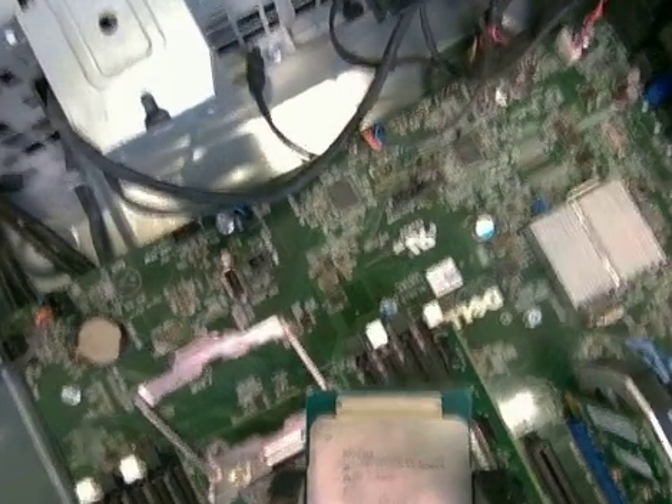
The camera's distance to point 78,415 comes out to 24.9 centimeters.
Of the cpu near 390,486 and point 119,258, the one farther from the camera is point 119,258.
Point 148,494 is at a depth of 24.2 centimeters.
The depth of point 373,132 exceeds that of point 420,494 by 9.0 centimeters.
Relative to the camera, point 396,425 sits at a depth of 15.1 centimeters.
In this image, the depth of point 373,424 is roughly 15.2 centimeters.
